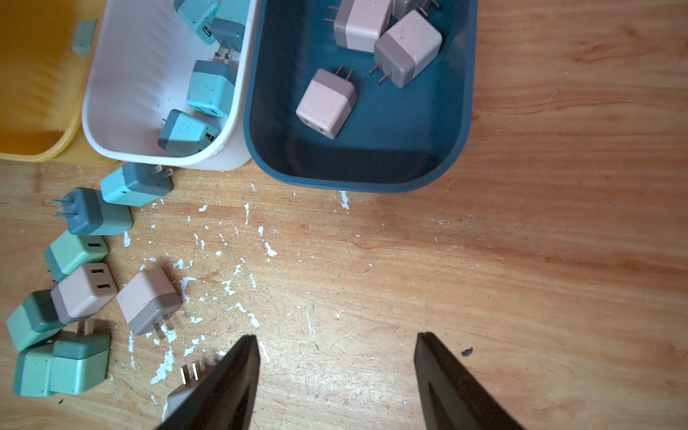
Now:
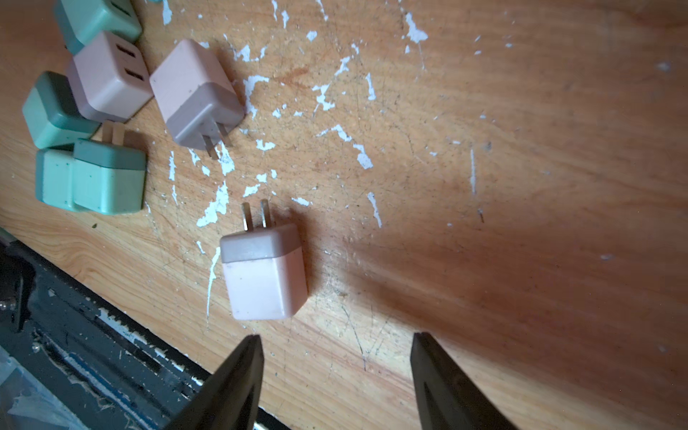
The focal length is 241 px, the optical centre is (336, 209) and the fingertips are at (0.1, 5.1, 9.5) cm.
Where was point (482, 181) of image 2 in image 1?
[313, 326]
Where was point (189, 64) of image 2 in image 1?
[143, 286]
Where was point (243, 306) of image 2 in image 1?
out of view
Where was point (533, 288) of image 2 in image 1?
[347, 382]
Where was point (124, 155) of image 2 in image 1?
[94, 344]
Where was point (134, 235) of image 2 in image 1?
[98, 401]
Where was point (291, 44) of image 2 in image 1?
[207, 258]
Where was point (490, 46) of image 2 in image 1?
[304, 257]
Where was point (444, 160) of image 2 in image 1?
[294, 317]
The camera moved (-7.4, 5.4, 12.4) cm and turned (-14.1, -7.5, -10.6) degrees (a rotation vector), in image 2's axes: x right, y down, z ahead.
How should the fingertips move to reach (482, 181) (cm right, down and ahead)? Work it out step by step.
In image 1: (313, 326)
Lens distortion: small
Corrected for the turn = (313, 326) rotated by (14.1, 7.5, 10.6) degrees = (331, 256)
Shift in x = 331 − 482 = -151 px
Pixels from centre = 331 − 336 = -5 px
Depth = (focal length × move right − pixels from centre × move ahead) / shift = (241 × (-7.4) − (-5) × 12.4) / (-151) = (-1783.4 − (-62)) / (-151) = -1721.4 / (-151) = 11.4 cm
Right of the camera = (x − centre x) × depth / focal length = (482 − 336) × 11.4 / 241 = 6.9 cm
Down from the camera = (y − centre y) × depth / focal length = (181 − 209) × 11.4 / 241 = -1.3 cm
From the fingertips = (right, down, depth) − fingertips = (6.9, -1.3, 11.4) − (0.1, 5.1, 9.5) = (6.8, -6.4, 1.9) cm
Would the fingertips close on that exact spot? no
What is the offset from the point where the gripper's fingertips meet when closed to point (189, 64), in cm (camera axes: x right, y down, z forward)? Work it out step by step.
In image 1: (143, 286)
Lens distortion: small, but non-square pixels can throw off triangulation
Estimated depth ≈ 13.8 cm
Right of the camera ≈ -8.5 cm
Down from the camera ≈ -7.8 cm
From the fingertips = (right, down, depth) − fingertips = (-8.5, -7.8, 13.8) − (0.1, 5.1, 9.5) = (-8.6, -12.9, 4.3) cm
Would the fingertips close on that exact spot? no
